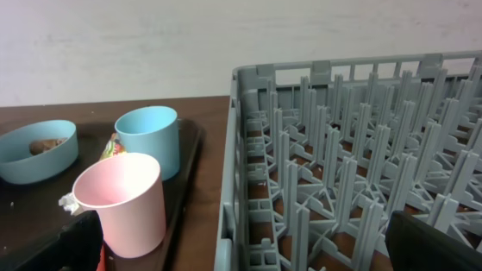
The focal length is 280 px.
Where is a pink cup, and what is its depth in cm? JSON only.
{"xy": [116, 189], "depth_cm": 29.1}
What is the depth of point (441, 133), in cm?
37.5
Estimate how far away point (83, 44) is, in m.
0.583
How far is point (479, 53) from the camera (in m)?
0.457
